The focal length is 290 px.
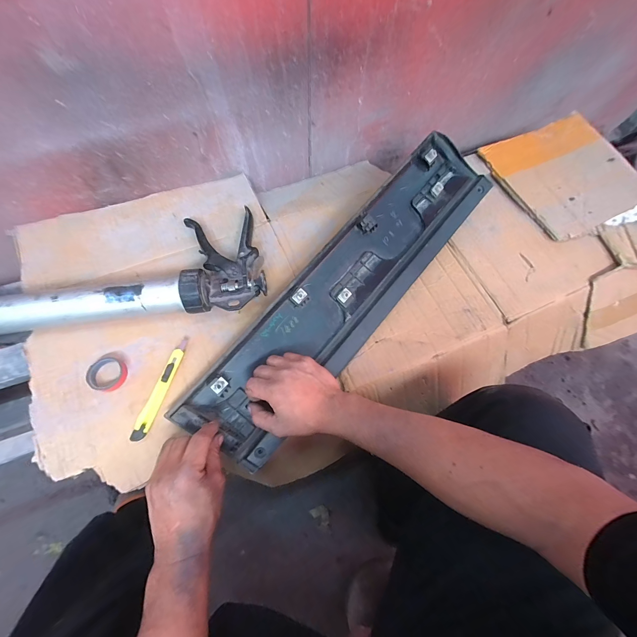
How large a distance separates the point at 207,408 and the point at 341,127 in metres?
0.56

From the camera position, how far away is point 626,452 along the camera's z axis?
737 millimetres

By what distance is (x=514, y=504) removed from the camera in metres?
0.25

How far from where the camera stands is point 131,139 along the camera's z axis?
440 mm

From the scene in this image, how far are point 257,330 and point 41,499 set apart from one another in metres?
0.69

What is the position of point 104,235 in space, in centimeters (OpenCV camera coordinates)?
(-36.9, -14.3, 49.6)

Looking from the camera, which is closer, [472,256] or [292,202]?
[472,256]

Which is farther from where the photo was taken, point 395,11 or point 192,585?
point 395,11

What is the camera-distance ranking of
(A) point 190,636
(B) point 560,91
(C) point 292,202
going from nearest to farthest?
1. (A) point 190,636
2. (C) point 292,202
3. (B) point 560,91

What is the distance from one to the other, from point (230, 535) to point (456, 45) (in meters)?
1.06

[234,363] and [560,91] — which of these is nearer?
[234,363]

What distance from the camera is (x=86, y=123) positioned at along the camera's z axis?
40.3cm

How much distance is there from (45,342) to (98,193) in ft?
0.88

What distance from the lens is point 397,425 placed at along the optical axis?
322 mm

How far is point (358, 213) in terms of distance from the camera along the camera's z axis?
1.518 ft

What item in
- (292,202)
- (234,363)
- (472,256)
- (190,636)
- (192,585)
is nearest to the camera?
(190,636)

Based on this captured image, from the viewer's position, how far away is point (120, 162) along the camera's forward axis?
1.544 ft

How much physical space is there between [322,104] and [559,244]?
48.7 cm

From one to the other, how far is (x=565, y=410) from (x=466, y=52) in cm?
59.8

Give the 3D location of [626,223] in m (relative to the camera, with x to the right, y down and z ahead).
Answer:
(0.577, -0.177, 0.537)

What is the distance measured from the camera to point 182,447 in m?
0.34

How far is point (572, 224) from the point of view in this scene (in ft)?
1.79

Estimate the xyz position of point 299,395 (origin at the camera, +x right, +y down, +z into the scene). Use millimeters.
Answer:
(-23, 96, 355)
